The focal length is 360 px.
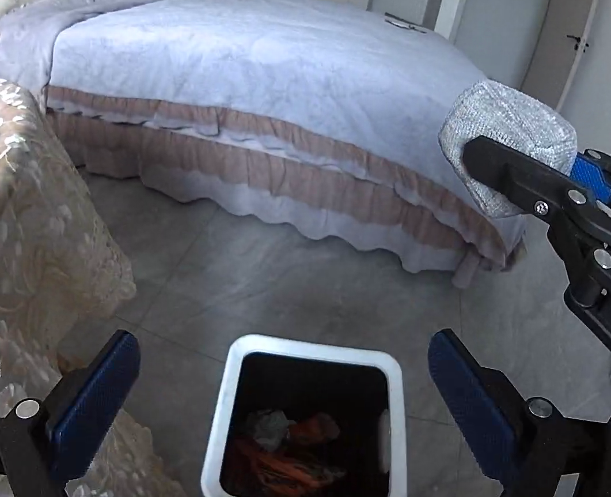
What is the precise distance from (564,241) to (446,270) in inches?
33.87

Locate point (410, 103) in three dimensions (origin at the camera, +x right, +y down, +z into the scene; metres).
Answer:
(0.215, -0.289, 0.653)

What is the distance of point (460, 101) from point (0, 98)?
39.7 centimetres

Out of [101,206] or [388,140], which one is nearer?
[388,140]

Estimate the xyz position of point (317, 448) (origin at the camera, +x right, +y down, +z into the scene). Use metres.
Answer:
(0.022, 0.313, 0.495)

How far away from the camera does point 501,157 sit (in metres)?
0.11

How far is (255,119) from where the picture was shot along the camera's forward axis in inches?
30.10

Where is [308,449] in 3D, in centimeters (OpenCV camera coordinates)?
(1.0, 31.4, 49.3)

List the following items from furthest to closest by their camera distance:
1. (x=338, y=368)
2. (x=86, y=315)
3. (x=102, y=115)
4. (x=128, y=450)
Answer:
(x=102, y=115) > (x=338, y=368) > (x=86, y=315) > (x=128, y=450)

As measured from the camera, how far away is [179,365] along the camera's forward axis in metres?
0.65

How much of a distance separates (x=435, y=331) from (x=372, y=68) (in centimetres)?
62.7

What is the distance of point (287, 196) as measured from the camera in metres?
0.90

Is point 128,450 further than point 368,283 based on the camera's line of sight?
No

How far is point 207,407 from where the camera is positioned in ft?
1.96

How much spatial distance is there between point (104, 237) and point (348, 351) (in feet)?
1.00

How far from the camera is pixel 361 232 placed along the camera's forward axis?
90.8 cm

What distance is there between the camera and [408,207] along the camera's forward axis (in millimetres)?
805

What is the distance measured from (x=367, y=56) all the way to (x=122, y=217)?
77.5 cm

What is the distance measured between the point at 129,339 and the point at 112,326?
26.94 inches

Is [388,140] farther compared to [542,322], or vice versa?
[542,322]

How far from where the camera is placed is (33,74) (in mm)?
772

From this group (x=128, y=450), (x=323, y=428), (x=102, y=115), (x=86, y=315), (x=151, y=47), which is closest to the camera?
(x=128, y=450)

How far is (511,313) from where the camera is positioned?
91.3 centimetres
